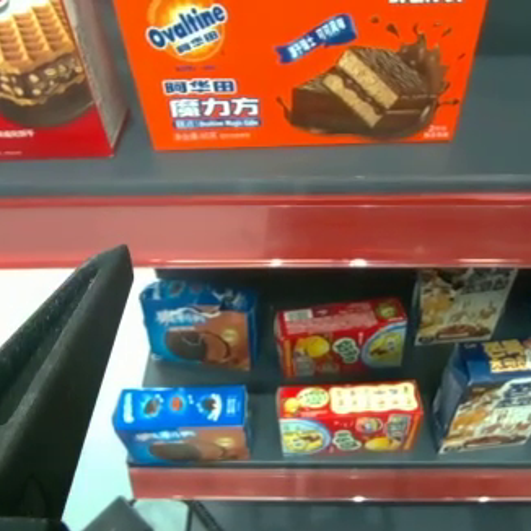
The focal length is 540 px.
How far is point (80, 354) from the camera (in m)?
0.099
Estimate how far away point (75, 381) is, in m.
0.097
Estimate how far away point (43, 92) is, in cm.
26.6
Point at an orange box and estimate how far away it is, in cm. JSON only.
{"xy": [297, 74], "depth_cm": 26.3}
